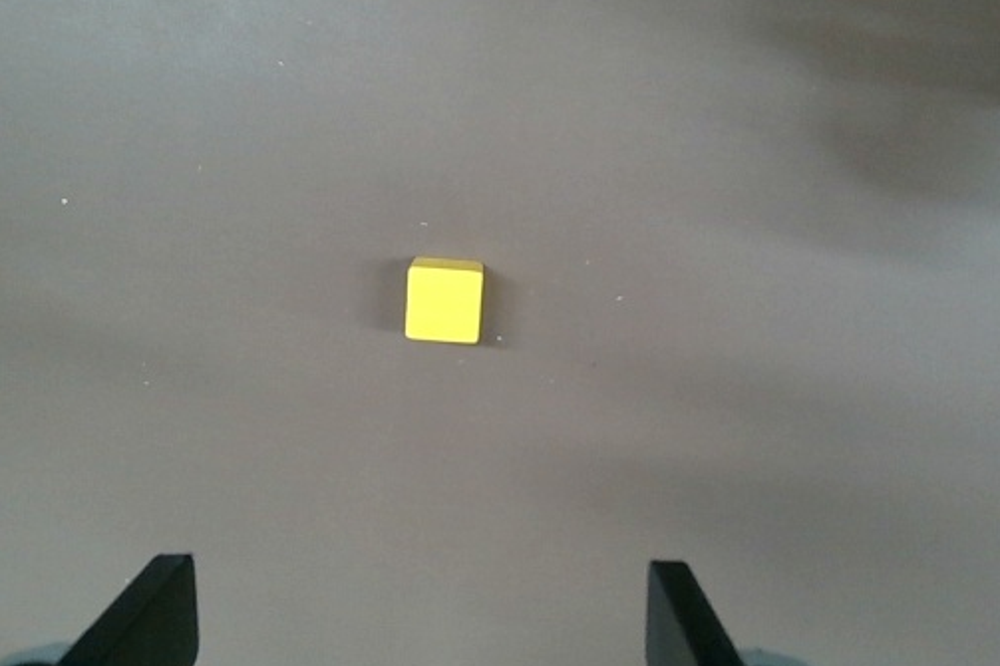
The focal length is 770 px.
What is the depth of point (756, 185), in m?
0.543
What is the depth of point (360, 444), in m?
0.593
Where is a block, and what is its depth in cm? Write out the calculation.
Pixel: (446, 303)
Endpoints: (406, 299), (484, 303)
Apparent size = √((484 − 406)² + (303 − 299)²) = 78 px
Actual size ≈ 5.2 cm
Depth = focal length × actual size / apparent size = 770 × 5.2 / 78 = 51.3 cm
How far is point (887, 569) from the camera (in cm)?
59.8
